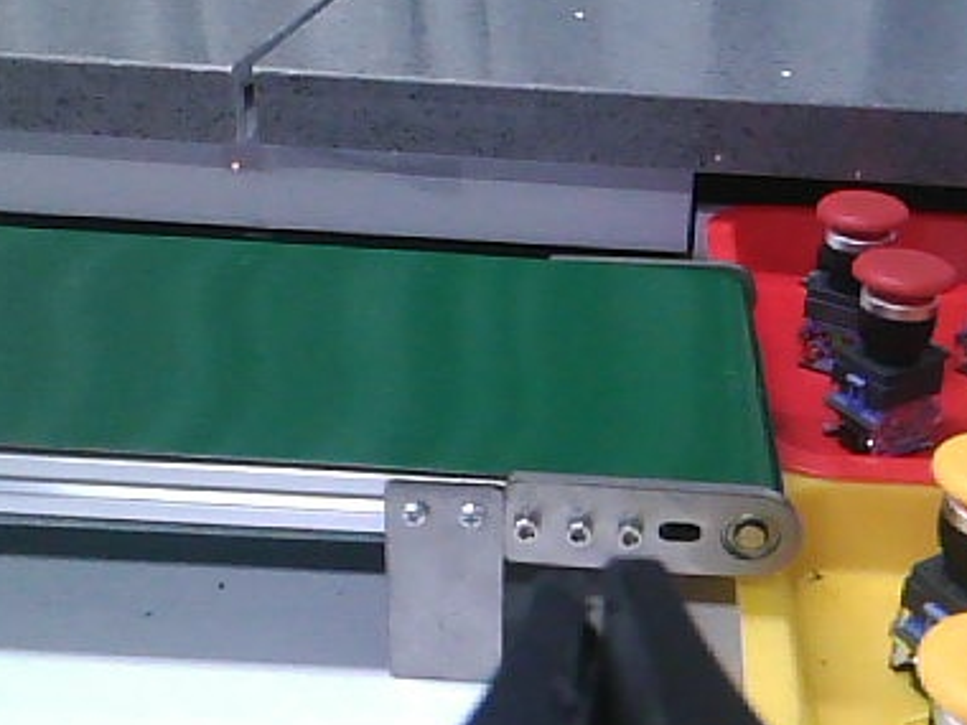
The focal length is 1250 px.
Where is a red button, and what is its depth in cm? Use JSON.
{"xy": [907, 276], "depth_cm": 45.8}
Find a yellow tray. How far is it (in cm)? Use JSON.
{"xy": [861, 695], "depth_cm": 37.1}
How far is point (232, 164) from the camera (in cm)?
64.1
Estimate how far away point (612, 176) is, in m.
0.637
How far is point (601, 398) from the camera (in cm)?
38.6
